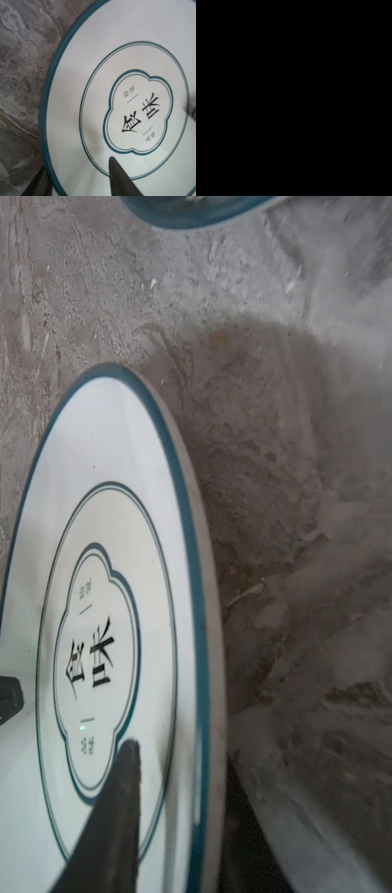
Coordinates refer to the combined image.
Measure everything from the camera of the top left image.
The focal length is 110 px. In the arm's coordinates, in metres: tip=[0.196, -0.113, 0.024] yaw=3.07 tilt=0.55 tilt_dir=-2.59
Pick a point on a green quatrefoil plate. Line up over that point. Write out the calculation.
Green quatrefoil plate: pixel (131, 84)
Spot straight below the gripper: (79, 159)
Offset right in the image ≈ 0.054 m
Offset up in the image ≈ 0.062 m
Image right, in the arm's axes = (cos(yaw), sin(yaw)) = (cos(3.07), sin(3.07)) = (-0.997, 0.072)
Image up, in the arm's axes = (-sin(yaw), cos(yaw)) = (-0.072, -0.997)
Move = offset right * image right + offset up * image up = 0.054 * (-0.997, 0.072) + 0.062 * (-0.072, -0.997) = (-0.058, -0.058) m
Target = tip + move = (0.196, -0.113) + (-0.058, -0.058) = (0.138, -0.171) m
Distance to move = sqrt((-0.058)^2 + (-0.058)^2) = 0.082 m
Lined up to begin with (within 0.02 m)? 0.082 >= 0.02, so no
